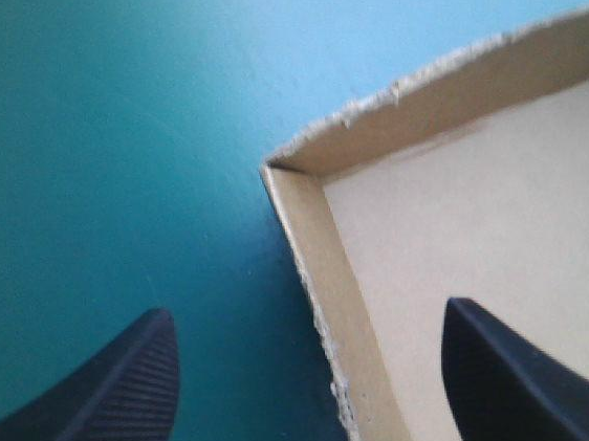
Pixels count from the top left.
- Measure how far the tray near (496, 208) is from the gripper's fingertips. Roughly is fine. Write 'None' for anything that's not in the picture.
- Close to 21 centimetres.
